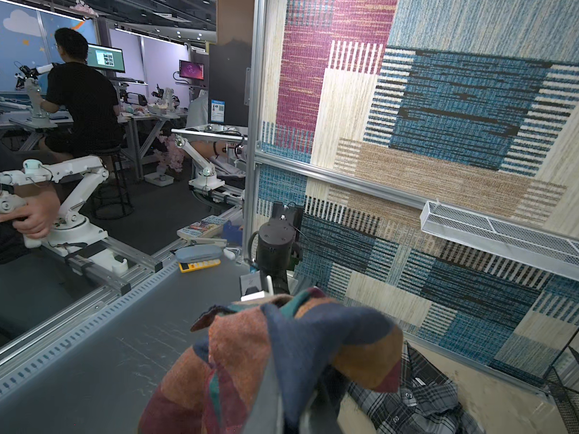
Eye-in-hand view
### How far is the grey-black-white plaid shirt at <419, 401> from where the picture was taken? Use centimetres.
Maybe 55.5 cm.

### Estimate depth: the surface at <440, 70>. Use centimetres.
Around 55.6 cm.

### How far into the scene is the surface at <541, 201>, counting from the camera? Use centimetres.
56.9 cm or so.

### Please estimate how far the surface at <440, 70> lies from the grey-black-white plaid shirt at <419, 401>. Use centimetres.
Just about 70.9 cm.

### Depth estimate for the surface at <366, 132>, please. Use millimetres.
Approximately 666 mm.

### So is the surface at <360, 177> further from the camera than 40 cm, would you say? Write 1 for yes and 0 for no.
1

